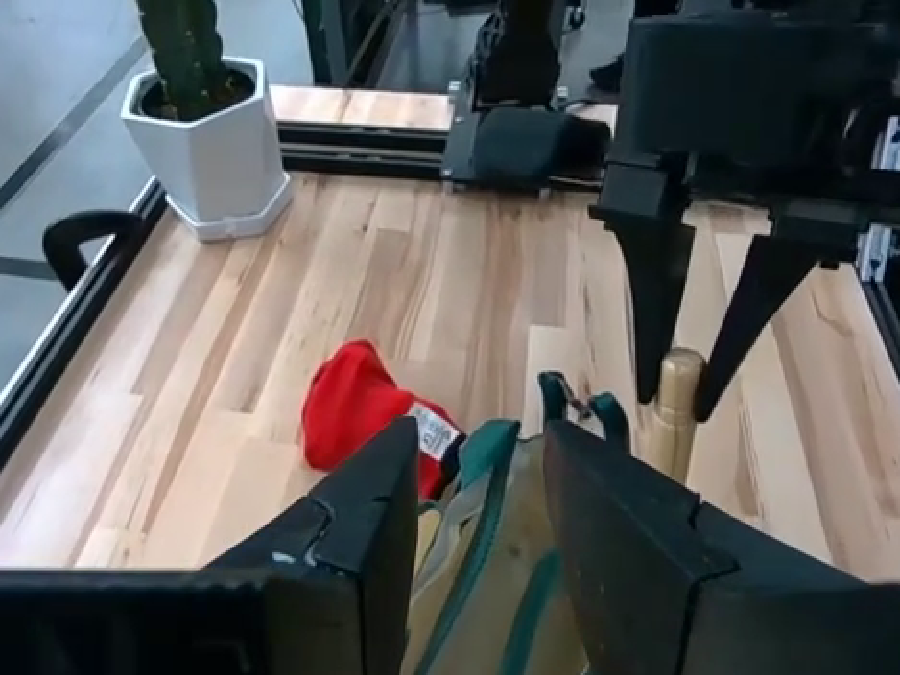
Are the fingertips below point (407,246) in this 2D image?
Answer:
yes
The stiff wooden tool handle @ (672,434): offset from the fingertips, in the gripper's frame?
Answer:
right 8.6 cm; down 5.8 cm; forward 12.1 cm
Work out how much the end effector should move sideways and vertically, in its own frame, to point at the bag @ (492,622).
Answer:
right 2.0 cm; down 16.4 cm
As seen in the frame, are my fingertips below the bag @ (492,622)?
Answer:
no
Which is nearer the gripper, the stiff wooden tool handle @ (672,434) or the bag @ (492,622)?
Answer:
stiff wooden tool handle
